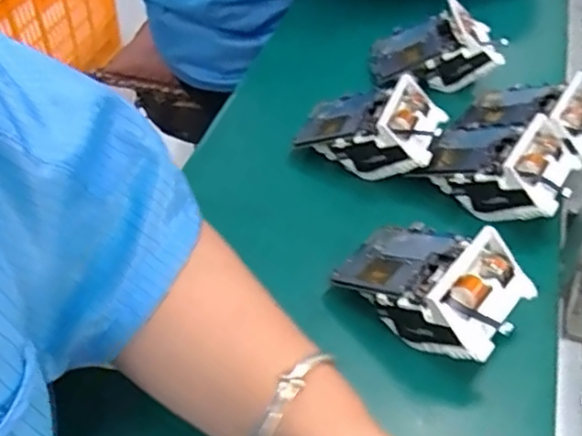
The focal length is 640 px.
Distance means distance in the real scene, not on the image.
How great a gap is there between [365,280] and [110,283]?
170 millimetres

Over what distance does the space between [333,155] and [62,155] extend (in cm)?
28.6

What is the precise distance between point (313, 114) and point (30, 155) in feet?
1.106

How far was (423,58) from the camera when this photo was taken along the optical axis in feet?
1.946

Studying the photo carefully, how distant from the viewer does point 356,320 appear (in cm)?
43.2

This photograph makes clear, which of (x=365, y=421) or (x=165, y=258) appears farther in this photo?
(x=165, y=258)

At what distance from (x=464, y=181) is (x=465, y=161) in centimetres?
1.6

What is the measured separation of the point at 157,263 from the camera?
1.024ft

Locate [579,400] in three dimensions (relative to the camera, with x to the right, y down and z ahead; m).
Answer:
(0.180, 0.114, 0.403)

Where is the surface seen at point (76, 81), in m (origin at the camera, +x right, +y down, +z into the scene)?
(-0.104, -0.066, 0.311)

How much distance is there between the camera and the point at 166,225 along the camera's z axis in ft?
1.048

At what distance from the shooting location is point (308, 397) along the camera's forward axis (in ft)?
0.950

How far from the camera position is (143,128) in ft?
1.068

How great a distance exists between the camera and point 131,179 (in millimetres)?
324

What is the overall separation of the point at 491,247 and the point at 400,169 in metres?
0.115

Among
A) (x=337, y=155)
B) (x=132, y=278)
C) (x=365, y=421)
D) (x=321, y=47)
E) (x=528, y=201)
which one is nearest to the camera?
(x=365, y=421)

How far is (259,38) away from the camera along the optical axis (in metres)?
0.847

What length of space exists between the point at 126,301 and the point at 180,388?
0.054 m

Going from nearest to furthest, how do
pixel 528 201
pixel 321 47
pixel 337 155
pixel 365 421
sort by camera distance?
pixel 365 421, pixel 528 201, pixel 337 155, pixel 321 47

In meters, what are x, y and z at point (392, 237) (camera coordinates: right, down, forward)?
(0.071, 0.014, 0.452)

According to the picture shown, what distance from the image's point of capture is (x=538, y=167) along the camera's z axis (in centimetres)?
48.4

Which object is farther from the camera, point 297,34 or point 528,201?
point 297,34

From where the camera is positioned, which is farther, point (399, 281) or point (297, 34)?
point (297, 34)
